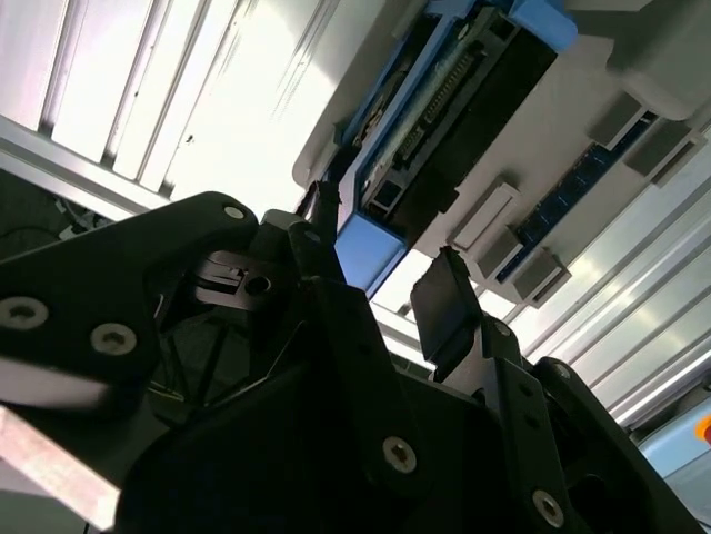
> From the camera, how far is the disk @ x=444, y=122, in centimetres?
Approx. 12.8 centimetres.
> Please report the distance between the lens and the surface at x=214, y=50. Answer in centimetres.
Approx. 25.8 centimetres.
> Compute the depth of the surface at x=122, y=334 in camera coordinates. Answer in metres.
Approx. 0.064 metres.
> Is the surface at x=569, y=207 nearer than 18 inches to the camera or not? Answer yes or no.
Yes.
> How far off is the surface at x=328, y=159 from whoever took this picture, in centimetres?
Approx. 26.4 centimetres.
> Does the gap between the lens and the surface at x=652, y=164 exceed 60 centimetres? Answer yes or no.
No.
